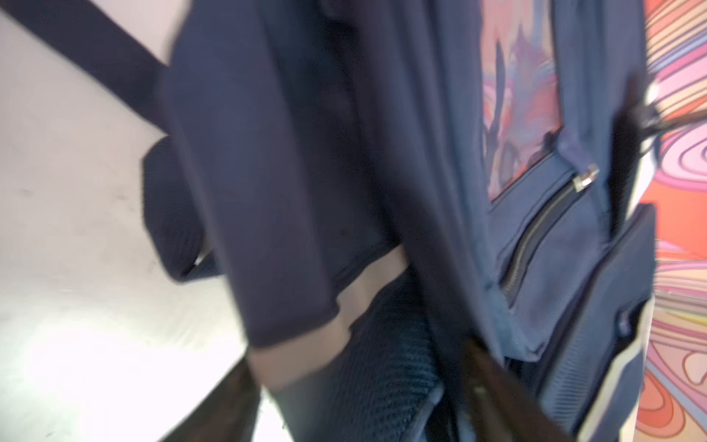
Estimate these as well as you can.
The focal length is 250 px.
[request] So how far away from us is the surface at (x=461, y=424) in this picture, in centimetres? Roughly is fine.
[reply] Its depth is about 10 cm.
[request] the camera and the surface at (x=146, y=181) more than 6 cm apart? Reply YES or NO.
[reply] YES
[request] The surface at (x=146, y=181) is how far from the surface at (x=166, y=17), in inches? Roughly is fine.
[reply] Looks like 3 in.
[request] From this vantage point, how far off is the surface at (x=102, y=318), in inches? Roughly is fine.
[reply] 4 in.
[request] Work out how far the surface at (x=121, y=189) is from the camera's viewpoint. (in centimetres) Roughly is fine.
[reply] Depth: 11 cm.
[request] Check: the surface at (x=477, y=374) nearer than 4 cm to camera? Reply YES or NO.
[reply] NO
